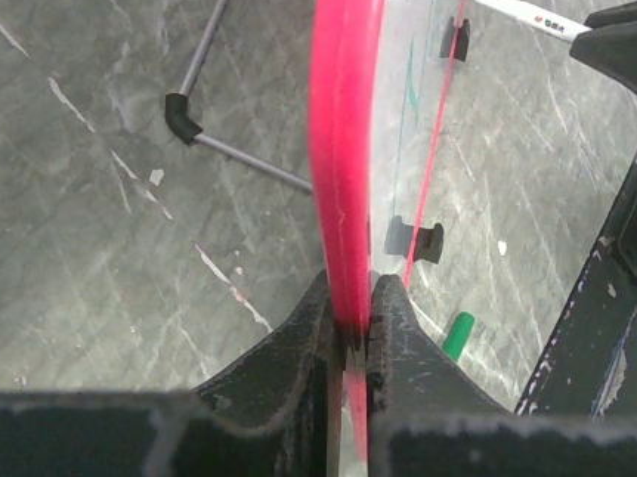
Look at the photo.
For this photo, is the surface at <90, 0> or the surface at <136, 429> closer to the camera?
A. the surface at <90, 0>
B. the surface at <136, 429>
B
How far are the surface at <118, 47> and the surface at <139, 132> from each other?
A. 8.7 cm
B. 17.4 cm
C. 4.4 cm
D. 34.6 cm
C
How far away from the viewer does the surface at <593, 174> sit?
A. 27.6 cm
B. 14.3 cm
C. 53.1 cm
D. 102.1 cm
C
What distance separates the surface at <139, 132> from the camera?
A. 57.2 cm
B. 17.3 cm
C. 31.4 cm
D. 104.2 cm
C
Estimate how far from the lens the surface at <22, 347> is.
A. 16.0 cm
B. 26.9 cm
B
Quick one: depth of the surface at <118, 47>?
A. 31.8 cm
B. 47.8 cm
A
The surface at <46, 112> — depth?
A. 18.3 cm
B. 47.0 cm
C. 29.3 cm
C
distance the surface at <90, 0> and the surface at <22, 347>
A. 7.5 cm
B. 16.5 cm
B
